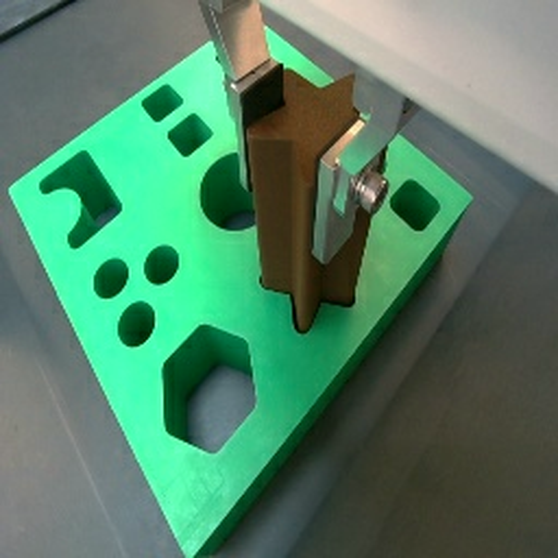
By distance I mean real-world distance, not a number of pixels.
Between the point at 118,410 and the point at 123,389, how far is it? Reply in plain English.

The distance is about 0.9 cm.

Between the point at 105,162 and the point at 299,123, how far is it? Reply in plain English.

The distance is about 17.5 cm.

Between the point at 142,110 and the point at 312,365, how far is it? Reply in plain English.

The distance is about 20.2 cm.

